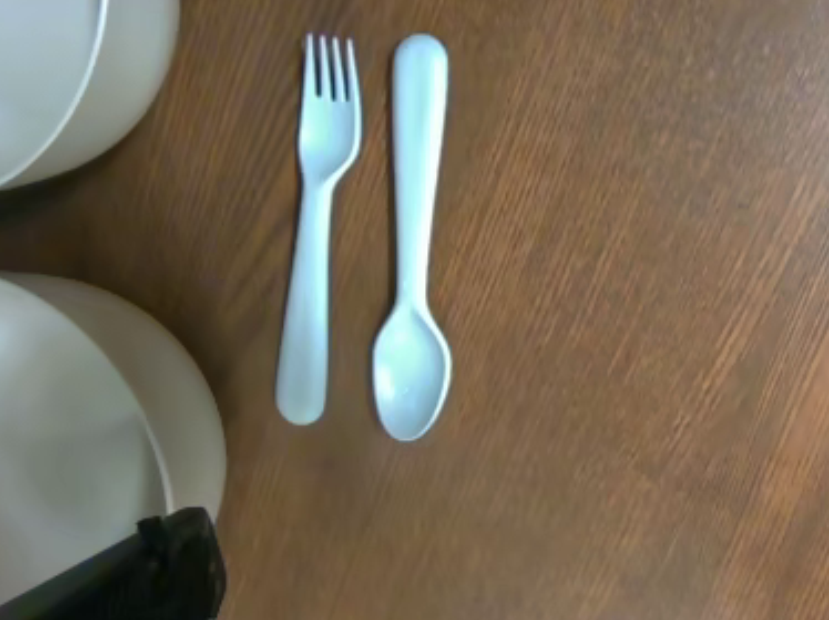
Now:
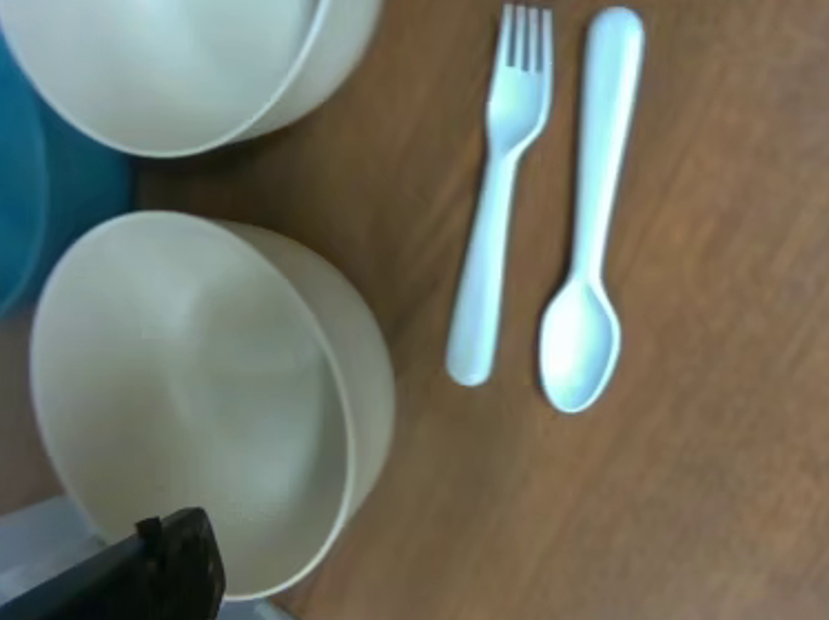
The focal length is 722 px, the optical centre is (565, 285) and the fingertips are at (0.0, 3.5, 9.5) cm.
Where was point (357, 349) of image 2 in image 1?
[172, 398]
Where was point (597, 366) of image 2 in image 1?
[431, 391]
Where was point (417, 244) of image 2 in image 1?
[238, 280]
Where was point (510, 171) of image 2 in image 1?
[327, 201]
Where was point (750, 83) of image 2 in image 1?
[554, 103]
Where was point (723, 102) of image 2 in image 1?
[530, 123]
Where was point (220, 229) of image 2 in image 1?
[4, 282]
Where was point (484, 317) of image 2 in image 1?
[312, 353]
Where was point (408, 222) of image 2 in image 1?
[226, 258]
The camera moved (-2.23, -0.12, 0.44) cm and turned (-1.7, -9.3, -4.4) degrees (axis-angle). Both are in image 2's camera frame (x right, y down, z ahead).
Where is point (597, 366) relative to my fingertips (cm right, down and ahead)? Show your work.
Same point in image 1: (431, 391)
Lens distortion: small
With the camera's turn undone = (431, 391) rotated by (1.7, 9.3, 4.4) degrees = (543, 362)
Shift in x = 543 - 597 = -54 px
Pixels from centre = 543 - 565 = -22 px
Depth = (focal length * move right - pixels from centre * move ahead) / shift = (722 * (-2.23) - (-22) * 0.44) / (-54) = (-1610.06 - (-9.68)) / (-54) = -1600.38 / (-54) = 29.6 cm
Right of the camera = (x - centre x) * depth / focal length = (597 - 565) * 29.6 / 722 = 1.3 cm
Down from the camera = (y - centre y) * depth / focal length = (366 - 285) * 29.6 / 722 = 3.3 cm
From the fingertips = (right, down, depth) - fingertips = (1.3, 3.3, 29.6) - (0.0, 3.5, 9.5) = (1.3, -0.2, 20.1) cm
Would closing now pinch that exact spot? no
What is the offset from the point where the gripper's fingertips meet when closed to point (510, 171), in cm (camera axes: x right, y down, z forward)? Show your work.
Same point in image 1: (327, 201)
Lens distortion: small
With the camera's turn undone = (327, 201) rotated by (1.7, 9.3, 4.4) degrees = (458, 170)
Shift in x = 458 - 510 = -52 px
Pixels from centre = 458 - 565 = -107 px
Depth = (focal length * move right - pixels from centre * move ahead) / shift = (722 * (-2.23) - (-107) * 0.44) / (-52) = (-1610.06 - (-47.08)) / (-52) = -1562.98 / (-52) = 30.1 cm
Right of the camera = (x - centre x) * depth / focal length = (510 - 565) * 30.1 / 722 = -2.3 cm
Down from the camera = (y - centre y) * depth / focal length = (171 - 285) * 30.1 / 722 = -4.8 cm
From the fingertips = (right, down, depth) - fingertips = (-2.3, -4.8, 30.1) - (0.0, 3.5, 9.5) = (-2.3, -8.3, 20.6) cm
Would closing now pinch that exact spot? no
